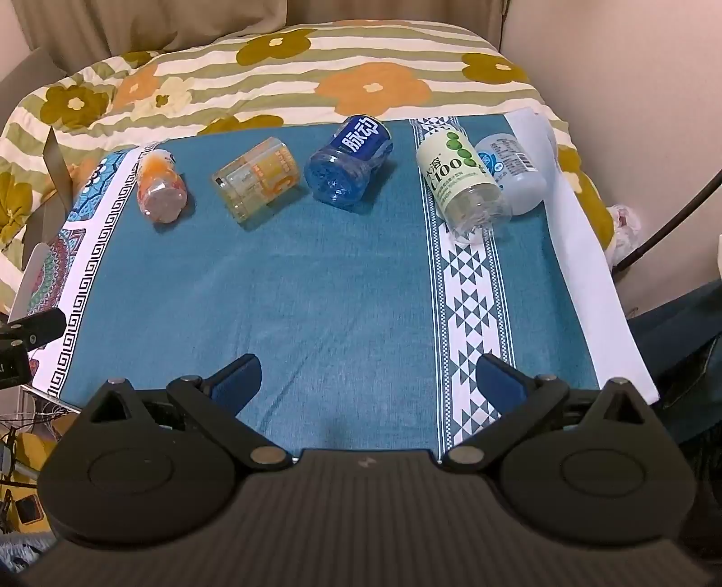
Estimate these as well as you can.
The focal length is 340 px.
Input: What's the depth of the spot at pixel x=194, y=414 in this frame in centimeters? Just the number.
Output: 6.7
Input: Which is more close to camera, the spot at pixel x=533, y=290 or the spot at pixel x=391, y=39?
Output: spot at pixel x=533, y=290
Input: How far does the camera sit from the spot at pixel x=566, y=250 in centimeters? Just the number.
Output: 26.5
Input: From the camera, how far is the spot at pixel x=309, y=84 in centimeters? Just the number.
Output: 78.0
